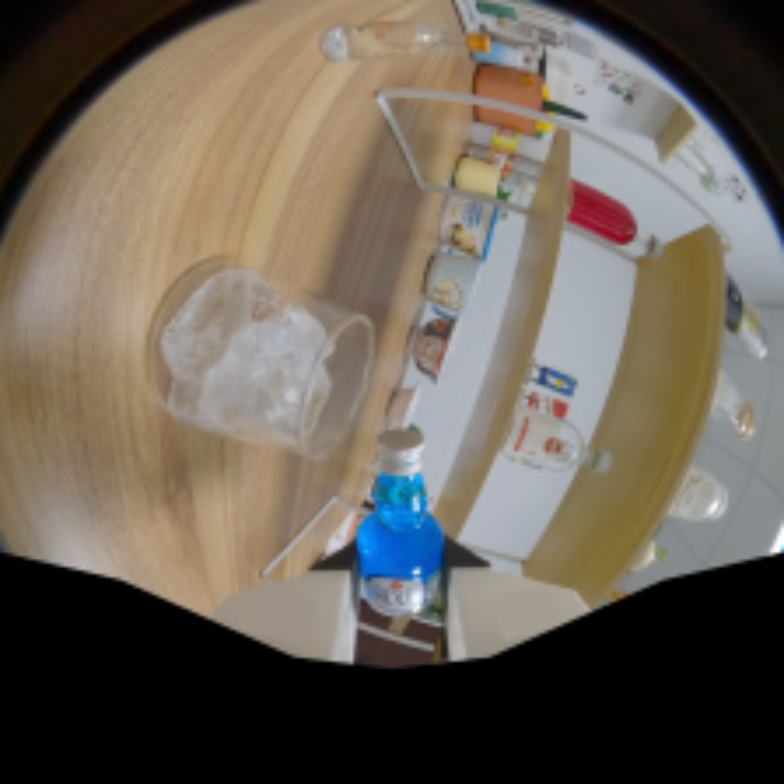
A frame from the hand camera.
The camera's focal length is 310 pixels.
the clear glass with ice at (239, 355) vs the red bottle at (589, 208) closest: clear glass with ice
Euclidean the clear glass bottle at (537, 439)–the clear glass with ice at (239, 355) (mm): 182
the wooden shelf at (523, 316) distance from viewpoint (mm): 177
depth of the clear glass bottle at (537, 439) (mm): 189
